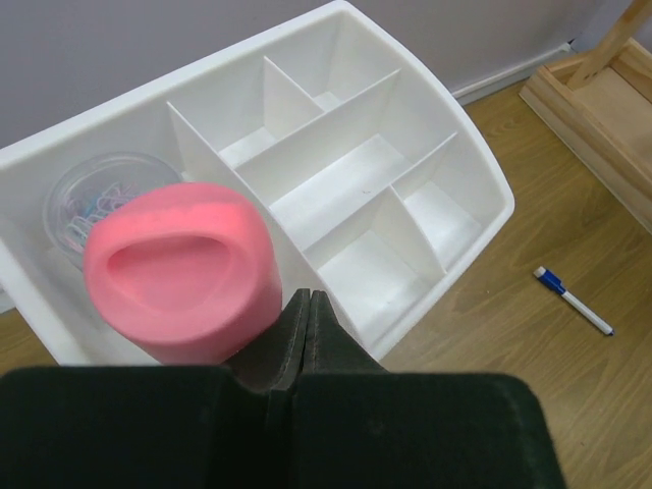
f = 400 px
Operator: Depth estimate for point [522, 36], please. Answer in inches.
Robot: It's 24.4 inches away.
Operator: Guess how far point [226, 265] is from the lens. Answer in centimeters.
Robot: About 10.0 centimeters.
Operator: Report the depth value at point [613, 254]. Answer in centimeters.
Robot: 52.9 centimeters from the camera.
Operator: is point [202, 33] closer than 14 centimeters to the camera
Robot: Nope.
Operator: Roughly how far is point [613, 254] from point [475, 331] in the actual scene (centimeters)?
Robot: I get 24.7 centimeters.
